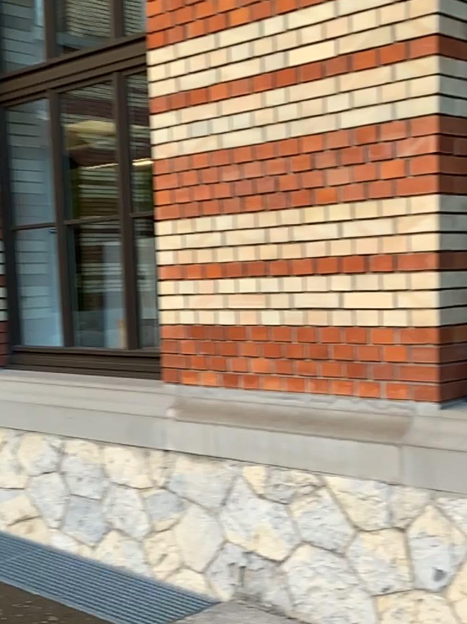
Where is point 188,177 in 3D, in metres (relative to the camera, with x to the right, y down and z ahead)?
(-0.20, -0.62, 4.57)

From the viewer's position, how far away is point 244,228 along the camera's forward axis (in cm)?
434

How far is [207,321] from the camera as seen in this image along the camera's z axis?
454 cm

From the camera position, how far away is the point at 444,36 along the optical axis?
369cm

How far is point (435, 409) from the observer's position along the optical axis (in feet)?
12.0

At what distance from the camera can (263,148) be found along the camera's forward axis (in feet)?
13.9

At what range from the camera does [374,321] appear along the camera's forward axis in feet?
12.8

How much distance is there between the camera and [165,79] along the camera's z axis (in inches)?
183

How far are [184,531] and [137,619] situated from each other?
0.53 m

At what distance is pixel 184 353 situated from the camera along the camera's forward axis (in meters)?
4.66

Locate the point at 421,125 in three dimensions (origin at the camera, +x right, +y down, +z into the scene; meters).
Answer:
(0.70, -0.69, 3.72)

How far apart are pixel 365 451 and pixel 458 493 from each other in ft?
1.47

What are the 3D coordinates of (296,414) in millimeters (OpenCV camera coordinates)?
(263, 432, 4136)

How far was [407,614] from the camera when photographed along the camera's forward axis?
12.2ft
